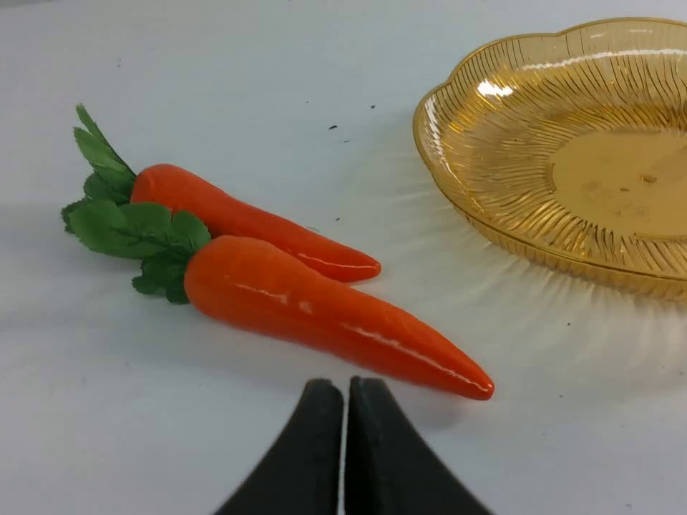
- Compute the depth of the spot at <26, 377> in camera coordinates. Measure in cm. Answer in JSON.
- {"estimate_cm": 27.4}
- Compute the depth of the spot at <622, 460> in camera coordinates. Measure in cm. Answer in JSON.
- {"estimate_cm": 23.3}
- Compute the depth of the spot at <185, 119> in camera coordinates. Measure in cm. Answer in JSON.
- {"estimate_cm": 43.3}
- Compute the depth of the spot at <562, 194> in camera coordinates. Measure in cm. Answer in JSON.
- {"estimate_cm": 33.5}
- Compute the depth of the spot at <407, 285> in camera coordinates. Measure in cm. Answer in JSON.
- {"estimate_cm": 30.2}
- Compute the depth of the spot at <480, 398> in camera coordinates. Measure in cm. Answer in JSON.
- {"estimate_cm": 23.7}
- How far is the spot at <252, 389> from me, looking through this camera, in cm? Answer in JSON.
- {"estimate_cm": 26.4}
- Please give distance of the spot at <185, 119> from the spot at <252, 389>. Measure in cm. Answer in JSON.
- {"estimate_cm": 23.5}
